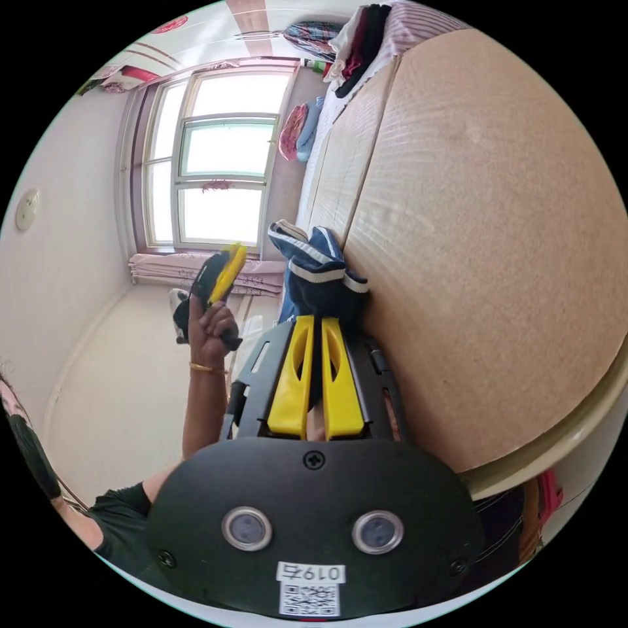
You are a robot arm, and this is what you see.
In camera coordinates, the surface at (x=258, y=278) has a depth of 3.404 meters.
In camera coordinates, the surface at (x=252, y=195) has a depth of 2.818 meters.
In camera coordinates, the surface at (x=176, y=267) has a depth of 3.000 meters.
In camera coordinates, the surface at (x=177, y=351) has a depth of 2.351 meters.
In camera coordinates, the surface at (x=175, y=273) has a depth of 3.071 meters.
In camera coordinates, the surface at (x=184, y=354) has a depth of 2.338 meters.
